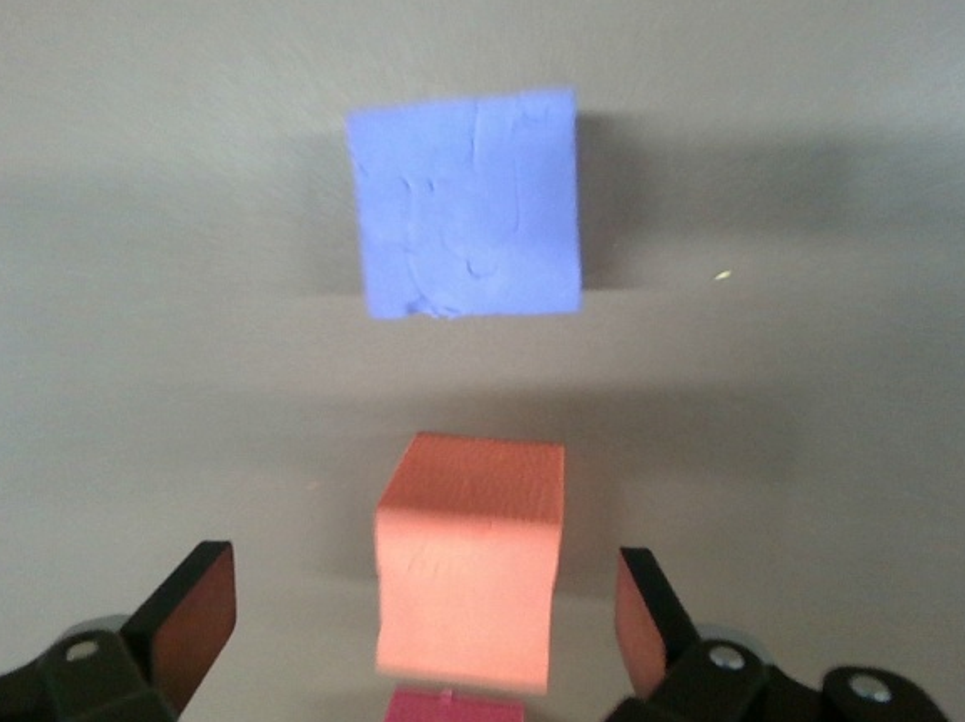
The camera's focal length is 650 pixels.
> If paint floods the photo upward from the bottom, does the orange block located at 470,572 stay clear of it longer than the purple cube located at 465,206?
No.
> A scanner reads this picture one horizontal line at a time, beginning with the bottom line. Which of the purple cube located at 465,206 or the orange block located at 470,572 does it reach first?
The orange block.
